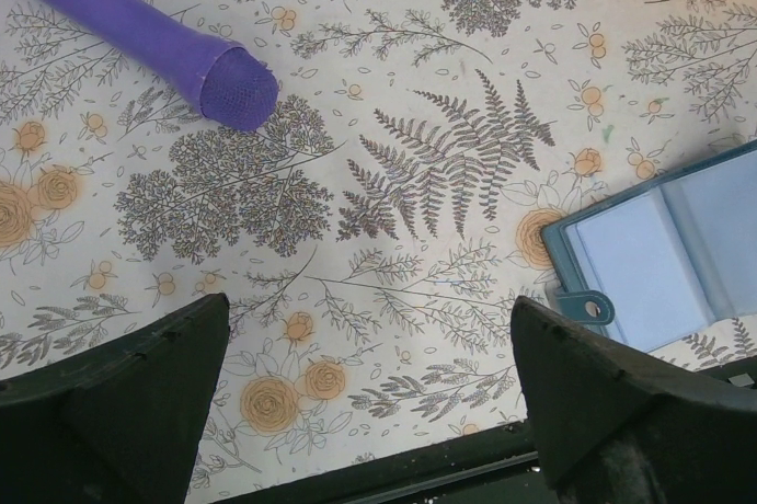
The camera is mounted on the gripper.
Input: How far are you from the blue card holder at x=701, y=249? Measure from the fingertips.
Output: About 10.0 in straight-line.
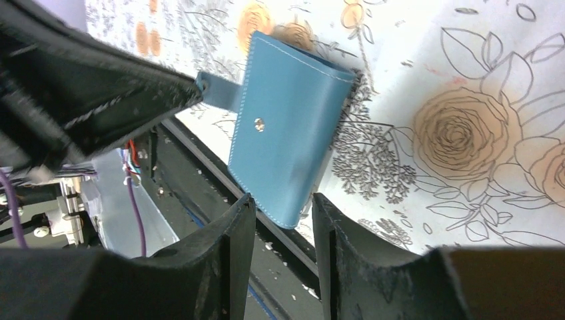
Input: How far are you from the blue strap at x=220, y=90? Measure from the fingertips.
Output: About 3.8 in straight-line.
